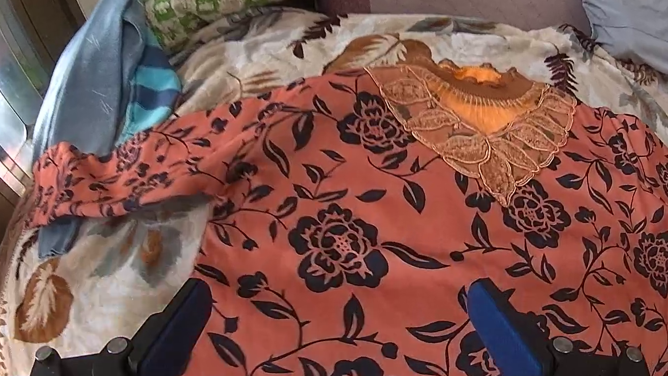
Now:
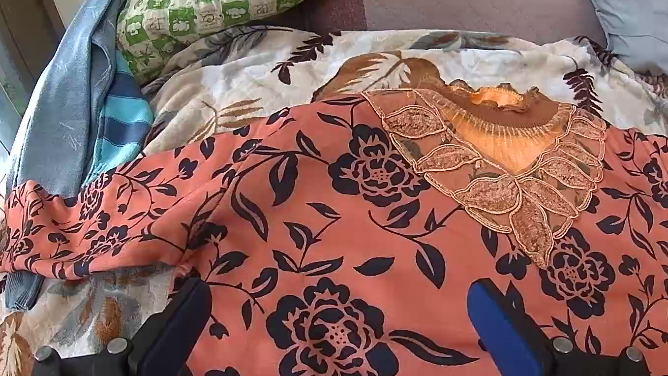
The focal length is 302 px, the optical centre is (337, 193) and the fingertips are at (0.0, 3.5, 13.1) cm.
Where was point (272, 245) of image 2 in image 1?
[292, 180]
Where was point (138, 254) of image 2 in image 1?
[188, 185]
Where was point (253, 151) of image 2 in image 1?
[278, 110]
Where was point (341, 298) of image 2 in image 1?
[345, 218]
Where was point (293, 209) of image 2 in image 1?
[309, 154]
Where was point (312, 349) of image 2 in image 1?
[323, 254]
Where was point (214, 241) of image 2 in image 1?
[247, 177]
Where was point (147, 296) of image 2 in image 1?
[188, 225]
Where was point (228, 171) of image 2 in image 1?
[259, 124]
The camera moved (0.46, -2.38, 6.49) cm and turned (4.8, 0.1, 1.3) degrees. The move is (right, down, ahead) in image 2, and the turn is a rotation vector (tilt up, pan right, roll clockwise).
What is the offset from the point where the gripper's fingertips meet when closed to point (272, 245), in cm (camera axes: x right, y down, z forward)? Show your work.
In image 1: (292, 180)
Lens distortion: small
Corrected for the turn = (292, 180) rotated by (-4.8, -0.1, -1.3) degrees = (291, 206)
Shift in y = 206 - 245 = -39 px
Pixels from centre = 206 - 193 = 13 px
Depth = (focal length · move down - pixels from centre · move ahead) / shift = (302 · (-2.38) - 13 · 6.49) / (-39) = (-718.76 - 84.37) / (-39) = -803.13 / (-39) = 20.6 cm
Right of the camera = (x - centre x) · depth / focal length = (272 - 337) · 20.6 / 302 = -4.4 cm
Down from the camera = (y - centre y) · depth / focal length = (245 - 193) · 20.6 / 302 = 3.5 cm
From the fingertips = (right, down, depth) - fingertips = (-4.4, 3.5, 20.6) - (0.0, 3.5, 13.1) = (-4.4, 0.0, 7.5) cm
Between the fingers? no
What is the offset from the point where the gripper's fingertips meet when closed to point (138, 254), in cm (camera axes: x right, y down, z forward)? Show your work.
In image 1: (188, 185)
Lens distortion: too large to triangulate
Estimated depth ≈ 16.2 cm
Right of the camera ≈ -12.8 cm
Down from the camera ≈ 4.0 cm
From the fingertips = (right, down, depth) - fingertips = (-12.8, 4.0, 16.2) - (0.0, 3.5, 13.1) = (-12.8, 0.5, 3.1) cm
Between the fingers? no
